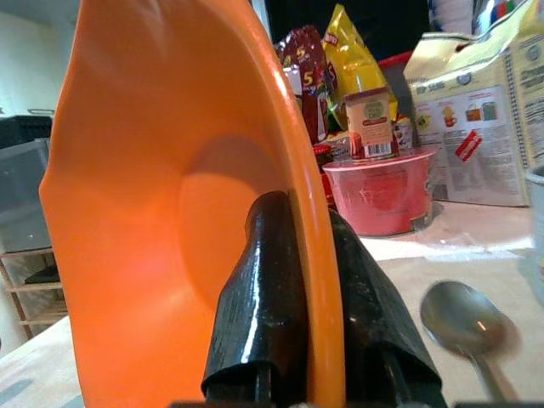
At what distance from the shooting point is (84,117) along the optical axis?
0.165m

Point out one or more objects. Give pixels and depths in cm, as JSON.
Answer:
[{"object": "spoon", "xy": [463, 324], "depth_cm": 19.2}]

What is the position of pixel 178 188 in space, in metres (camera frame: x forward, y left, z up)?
(0.174, 0.046, 0.005)

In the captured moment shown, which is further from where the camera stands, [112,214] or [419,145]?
[419,145]

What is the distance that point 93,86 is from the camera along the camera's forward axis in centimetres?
15.2

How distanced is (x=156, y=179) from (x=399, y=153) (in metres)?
0.326

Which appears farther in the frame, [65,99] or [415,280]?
[415,280]

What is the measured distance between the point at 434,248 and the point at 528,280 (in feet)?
0.303

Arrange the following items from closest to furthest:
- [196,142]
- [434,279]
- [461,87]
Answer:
[196,142]
[434,279]
[461,87]

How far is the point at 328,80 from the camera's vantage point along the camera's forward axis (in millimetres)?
516

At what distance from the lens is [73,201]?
189 millimetres

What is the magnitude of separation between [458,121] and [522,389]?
1.105 ft

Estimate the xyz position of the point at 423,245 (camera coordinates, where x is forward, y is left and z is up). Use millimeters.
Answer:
(342, -153, -47)

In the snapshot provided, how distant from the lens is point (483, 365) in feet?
0.563

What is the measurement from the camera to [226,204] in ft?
0.479

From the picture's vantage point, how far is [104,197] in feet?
0.614

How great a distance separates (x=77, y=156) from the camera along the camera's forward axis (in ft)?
0.589

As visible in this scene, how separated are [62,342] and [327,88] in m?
0.450
